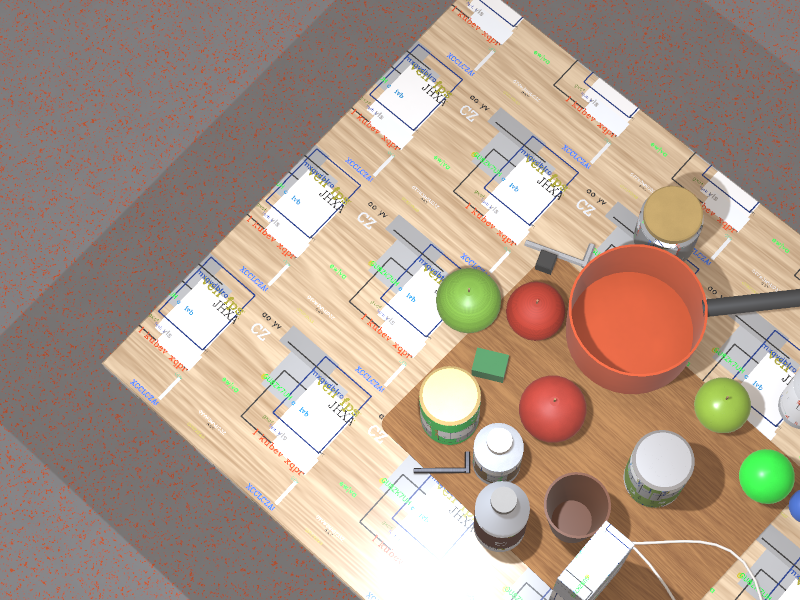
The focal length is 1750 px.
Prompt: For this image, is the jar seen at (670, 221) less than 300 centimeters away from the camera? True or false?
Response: True

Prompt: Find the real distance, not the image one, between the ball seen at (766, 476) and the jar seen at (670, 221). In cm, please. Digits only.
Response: 33

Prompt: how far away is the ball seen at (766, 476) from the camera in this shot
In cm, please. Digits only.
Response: 210

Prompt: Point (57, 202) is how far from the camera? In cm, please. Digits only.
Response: 299

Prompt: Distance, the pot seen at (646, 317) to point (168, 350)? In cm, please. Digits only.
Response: 61

